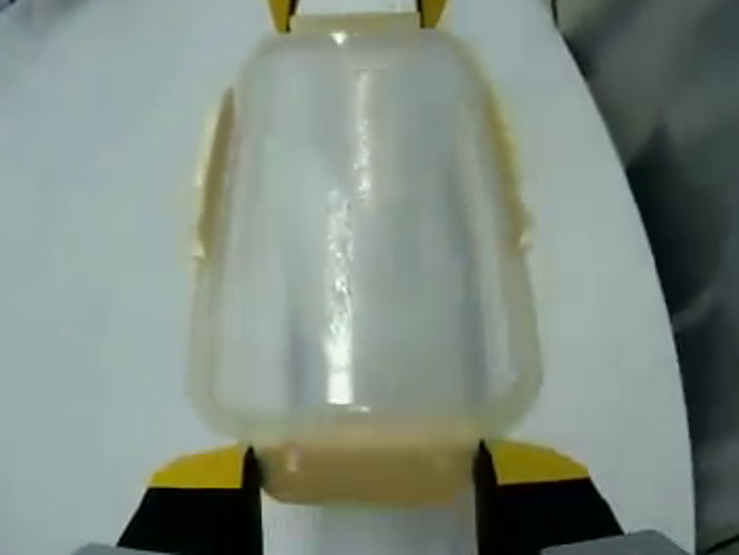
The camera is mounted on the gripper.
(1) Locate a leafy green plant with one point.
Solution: no leafy green plant visible
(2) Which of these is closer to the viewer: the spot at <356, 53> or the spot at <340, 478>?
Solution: the spot at <340, 478>
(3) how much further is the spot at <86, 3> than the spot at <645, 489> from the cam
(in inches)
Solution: 9.0 inches
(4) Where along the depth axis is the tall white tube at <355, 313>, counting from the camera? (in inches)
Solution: tall white tube not visible
